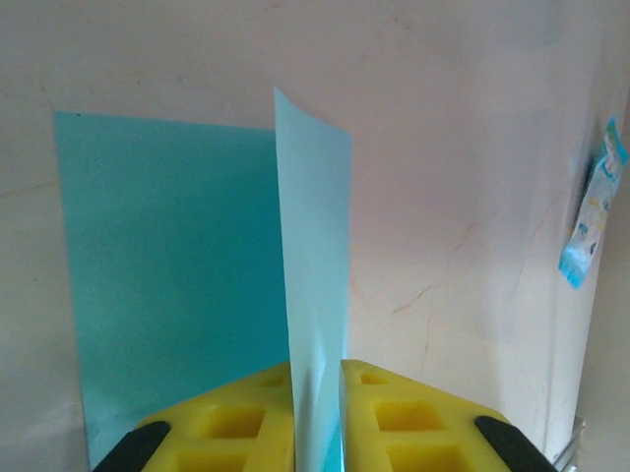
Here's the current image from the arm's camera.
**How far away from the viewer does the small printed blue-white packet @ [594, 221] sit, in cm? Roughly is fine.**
Maybe 41 centimeters.

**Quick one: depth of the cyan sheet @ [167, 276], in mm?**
Its depth is about 108 millimeters.

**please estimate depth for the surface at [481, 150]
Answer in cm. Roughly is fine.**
Looks like 23 centimeters.

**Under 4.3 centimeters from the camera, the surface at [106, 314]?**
No

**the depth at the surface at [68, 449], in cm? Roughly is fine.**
It's about 10 centimeters away.

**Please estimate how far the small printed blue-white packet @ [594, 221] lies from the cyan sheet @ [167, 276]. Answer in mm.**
roughly 451 millimeters

